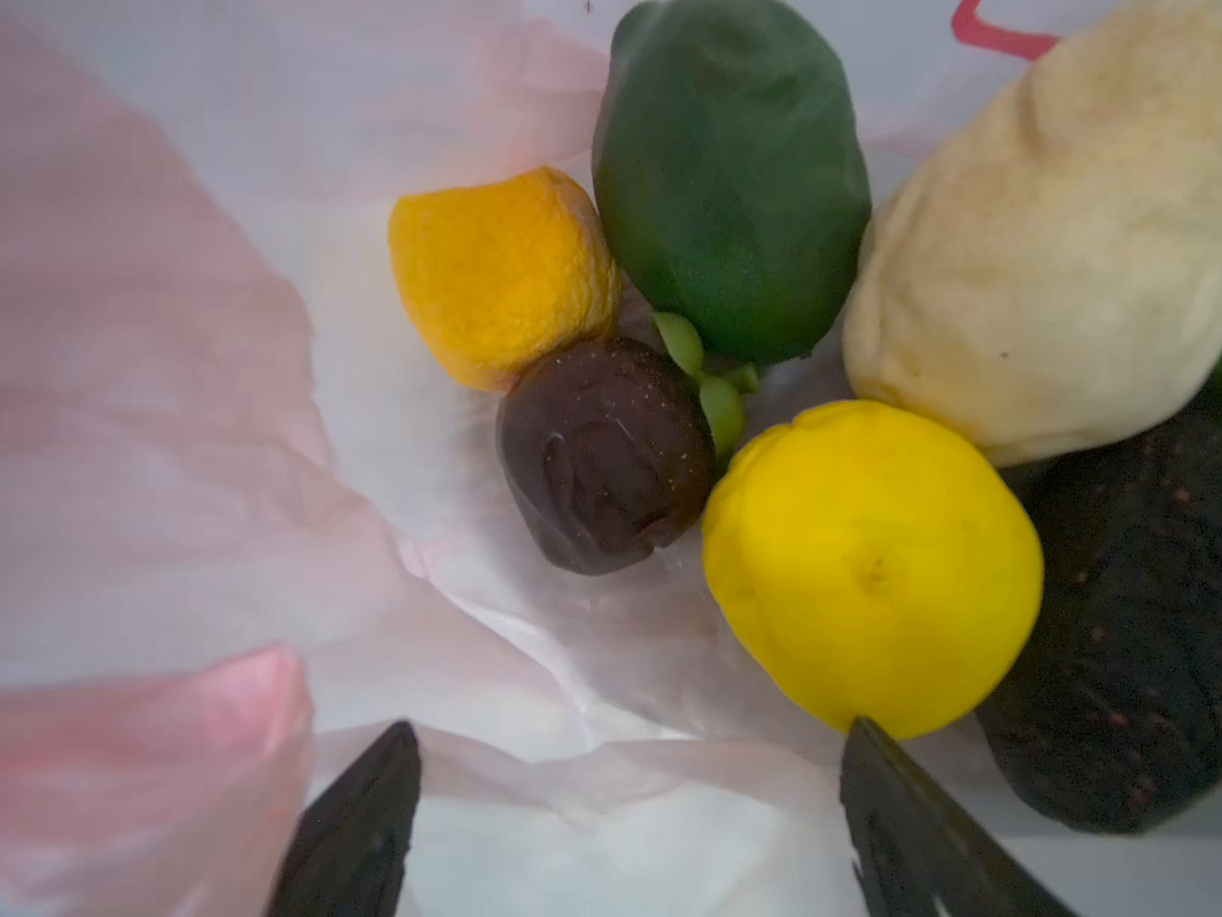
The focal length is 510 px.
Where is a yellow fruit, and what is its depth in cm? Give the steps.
Position in the image: (870, 536)
Edge pixels: (759, 662), (991, 466)
Span in the image = sqrt((991 - 759)**2 + (662 - 466)**2) = 304 px
Actual span ~ 5.4 cm
Depth = focal length * actual span / span in the image = 510 * 5.4 / 304 = 9.1 cm
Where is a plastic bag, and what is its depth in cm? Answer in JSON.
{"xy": [580, 701], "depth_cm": 15.8}
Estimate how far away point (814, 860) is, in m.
0.14
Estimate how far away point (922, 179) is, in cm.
9.7
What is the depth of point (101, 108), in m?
0.25
